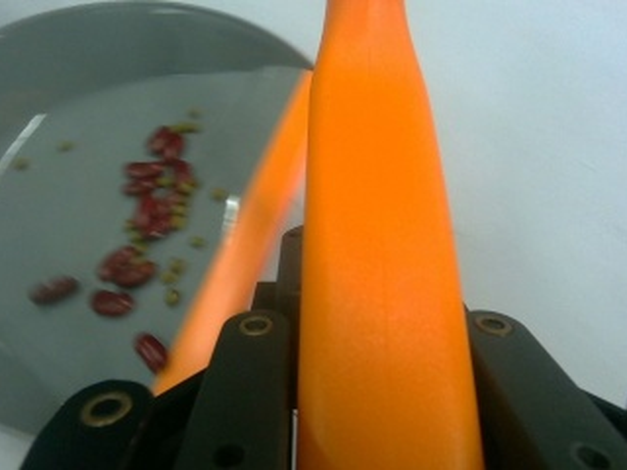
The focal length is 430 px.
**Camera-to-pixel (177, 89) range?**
About 208 mm

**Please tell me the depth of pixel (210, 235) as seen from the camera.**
About 170 mm

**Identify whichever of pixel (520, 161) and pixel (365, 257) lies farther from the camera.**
Pixel (520, 161)

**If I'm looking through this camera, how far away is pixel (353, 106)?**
About 86 mm

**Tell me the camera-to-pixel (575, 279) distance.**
About 156 mm

